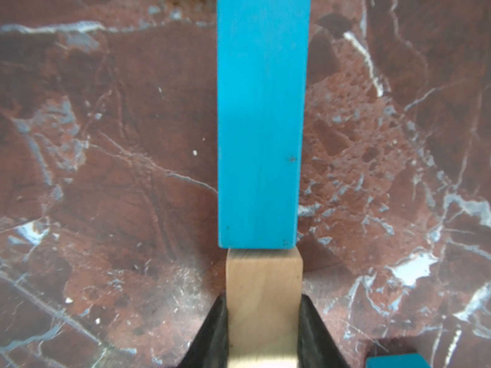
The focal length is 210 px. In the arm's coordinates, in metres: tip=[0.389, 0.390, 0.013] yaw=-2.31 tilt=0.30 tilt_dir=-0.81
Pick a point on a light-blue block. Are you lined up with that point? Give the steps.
Light-blue block: at (262, 29)
Going straight down, the gripper lands at: (263, 301)
Error right in the picture ≈ -0.001 m
Error up in the picture ≈ 0.099 m
Picture right, in the arm's axes = (cos(yaw), sin(yaw)) = (cos(-2.31), sin(-2.31)) = (-0.674, -0.739)
Picture up, in the arm's axes = (-sin(yaw), cos(yaw)) = (0.739, -0.674)
Move = error right · picture right + error up · picture up = -0.001 · (-0.674, -0.739) + 0.099 · (0.739, -0.674) = (0.074, -0.066) m
Target = tip + move = (0.389, 0.390) + (0.074, -0.066) = (0.463, 0.324) m
Distance to move = √(0.074² + (-0.066)²) = 0.099 m
Lined up (within 0.02 m)? 0.099 ≥ 0.02, so no
